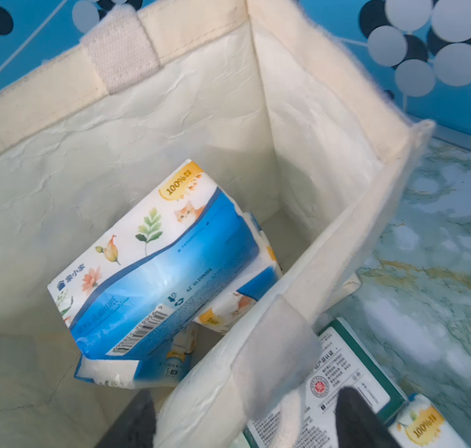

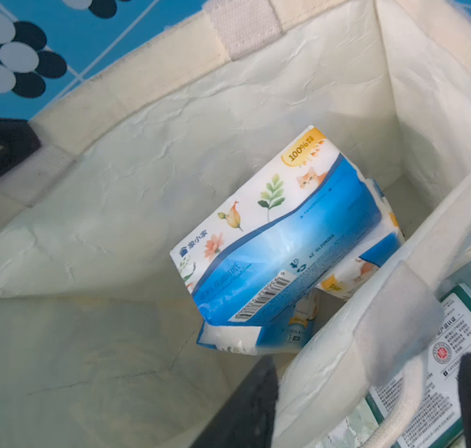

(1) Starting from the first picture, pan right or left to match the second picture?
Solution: left
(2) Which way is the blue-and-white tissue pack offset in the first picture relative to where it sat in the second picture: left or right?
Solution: left
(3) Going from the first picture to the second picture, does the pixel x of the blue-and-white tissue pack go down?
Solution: no
